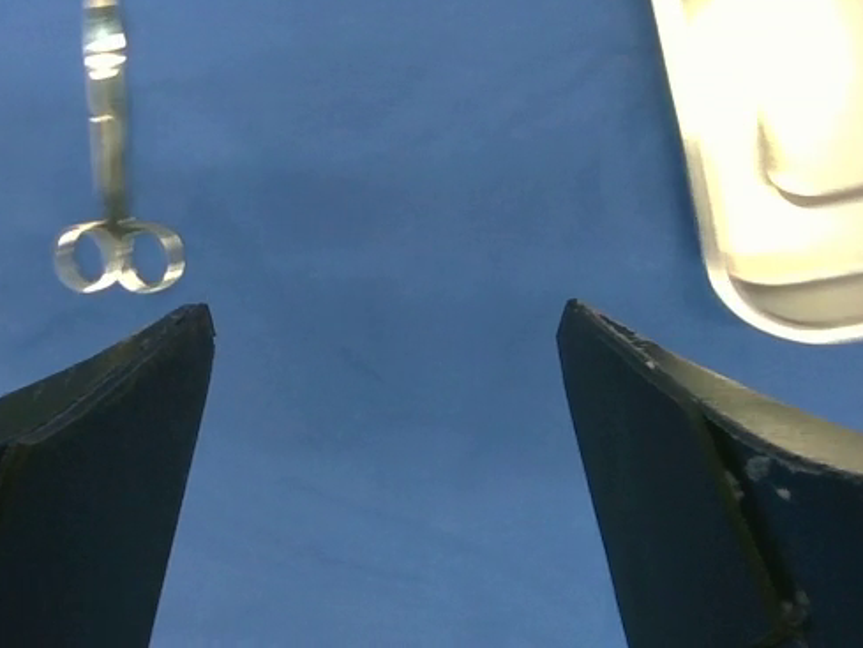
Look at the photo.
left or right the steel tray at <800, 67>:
Right.
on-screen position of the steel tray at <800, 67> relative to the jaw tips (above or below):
Above.
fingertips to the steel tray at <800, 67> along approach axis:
4.3 inches.
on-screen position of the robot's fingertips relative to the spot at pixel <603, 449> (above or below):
Above.
